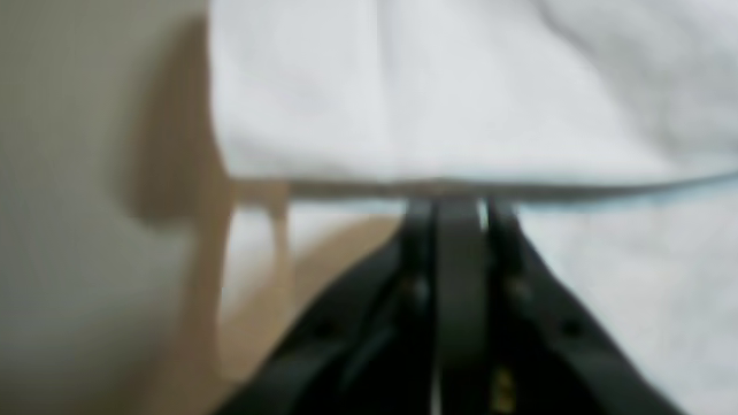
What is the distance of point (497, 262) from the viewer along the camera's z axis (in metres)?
0.10

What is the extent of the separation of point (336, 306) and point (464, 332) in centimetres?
2.0

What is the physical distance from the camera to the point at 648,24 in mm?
126

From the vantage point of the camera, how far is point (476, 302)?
94 mm

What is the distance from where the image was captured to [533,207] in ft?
0.47

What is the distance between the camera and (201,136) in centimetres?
16.4

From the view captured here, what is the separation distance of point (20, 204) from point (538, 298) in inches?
6.23

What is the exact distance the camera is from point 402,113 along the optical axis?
0.14m

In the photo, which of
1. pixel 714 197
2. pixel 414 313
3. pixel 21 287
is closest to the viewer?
pixel 414 313

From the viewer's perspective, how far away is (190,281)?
167 millimetres

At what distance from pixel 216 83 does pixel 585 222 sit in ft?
0.29

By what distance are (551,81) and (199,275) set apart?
0.10m

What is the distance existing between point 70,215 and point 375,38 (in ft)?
0.33

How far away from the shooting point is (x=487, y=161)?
5.40 inches

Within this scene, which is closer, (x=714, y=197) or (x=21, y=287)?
(x=714, y=197)

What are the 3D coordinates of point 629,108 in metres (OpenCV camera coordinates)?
(0.056, -0.021, 0.131)

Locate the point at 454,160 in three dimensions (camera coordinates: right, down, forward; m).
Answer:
(0.019, -0.010, 0.139)

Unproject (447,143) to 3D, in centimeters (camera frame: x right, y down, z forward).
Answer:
(1.8, -1.4, 13.9)

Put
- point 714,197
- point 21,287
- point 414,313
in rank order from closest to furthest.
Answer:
point 414,313 → point 714,197 → point 21,287

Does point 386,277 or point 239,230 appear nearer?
point 386,277

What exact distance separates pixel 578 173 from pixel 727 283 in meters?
0.04

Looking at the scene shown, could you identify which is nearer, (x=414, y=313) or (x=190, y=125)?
(x=414, y=313)

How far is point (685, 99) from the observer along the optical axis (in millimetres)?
126
